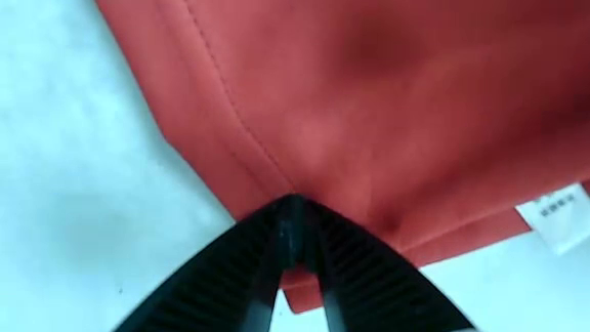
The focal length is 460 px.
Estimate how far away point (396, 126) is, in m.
0.122
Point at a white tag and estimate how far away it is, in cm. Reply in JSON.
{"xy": [562, 216], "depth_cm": 12.4}
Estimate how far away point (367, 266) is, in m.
0.100
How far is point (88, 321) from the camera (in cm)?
13.9
